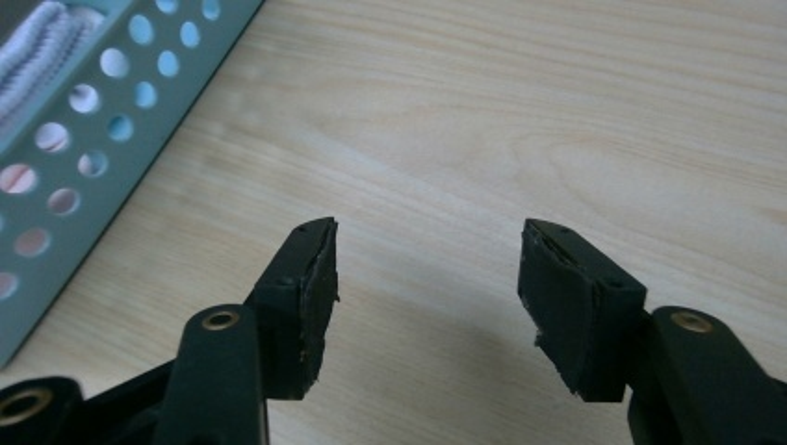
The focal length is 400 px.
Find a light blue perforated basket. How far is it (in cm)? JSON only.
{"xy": [82, 145], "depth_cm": 12.8}
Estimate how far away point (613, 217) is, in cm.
13.4
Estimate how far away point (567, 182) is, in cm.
14.1
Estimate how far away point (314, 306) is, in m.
0.08
